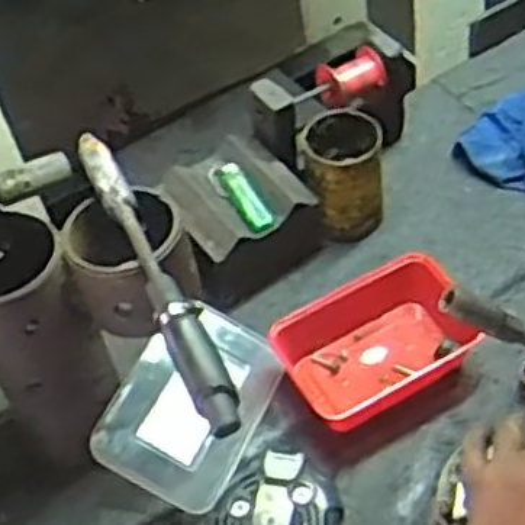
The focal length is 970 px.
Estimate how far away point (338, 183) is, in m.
0.933
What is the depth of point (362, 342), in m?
0.859
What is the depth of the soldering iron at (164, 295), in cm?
67.0
